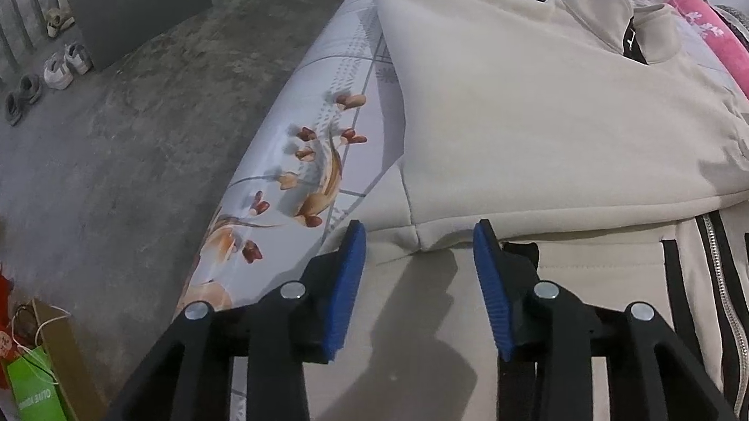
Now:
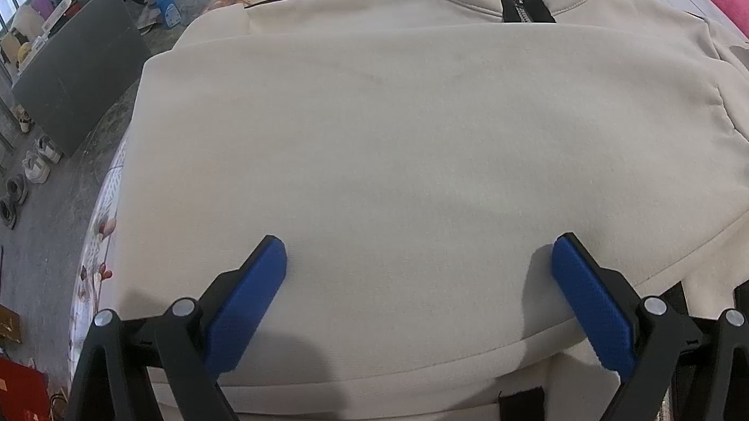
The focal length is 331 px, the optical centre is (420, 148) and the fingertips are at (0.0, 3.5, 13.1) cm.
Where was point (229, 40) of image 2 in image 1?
[473, 1]
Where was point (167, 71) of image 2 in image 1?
[430, 5]
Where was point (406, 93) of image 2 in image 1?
[598, 79]
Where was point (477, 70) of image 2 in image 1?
[625, 80]
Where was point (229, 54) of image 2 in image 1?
[481, 14]
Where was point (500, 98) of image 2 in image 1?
[640, 98]
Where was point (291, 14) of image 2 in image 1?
[499, 4]
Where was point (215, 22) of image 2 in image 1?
out of view
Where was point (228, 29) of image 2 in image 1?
out of view
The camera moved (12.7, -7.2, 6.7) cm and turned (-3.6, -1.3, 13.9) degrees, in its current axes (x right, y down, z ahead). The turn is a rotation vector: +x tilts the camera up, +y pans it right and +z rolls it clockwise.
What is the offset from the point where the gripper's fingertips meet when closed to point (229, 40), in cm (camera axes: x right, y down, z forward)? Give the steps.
In image 1: (473, 1)
Lens distortion: too large to triangulate
Depth by eye ~ 16.1 cm
Right of the camera ~ -11.1 cm
Down from the camera ~ -6.3 cm
Offset = (right, down, depth) - fingertips = (-11.1, -6.3, 16.1) - (0.0, 3.5, 13.1) = (-11.1, -9.8, 3.0) cm
Between the fingers? no
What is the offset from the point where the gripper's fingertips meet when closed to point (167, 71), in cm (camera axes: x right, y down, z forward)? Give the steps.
In image 1: (430, 5)
Lens distortion: too large to triangulate
Depth by eye ~ 14.5 cm
Right of the camera ~ -14.5 cm
Down from the camera ~ -4.4 cm
Offset = (right, down, depth) - fingertips = (-14.5, -4.4, 14.5) - (0.0, 3.5, 13.1) = (-14.5, -7.9, 1.4) cm
Between the fingers? no
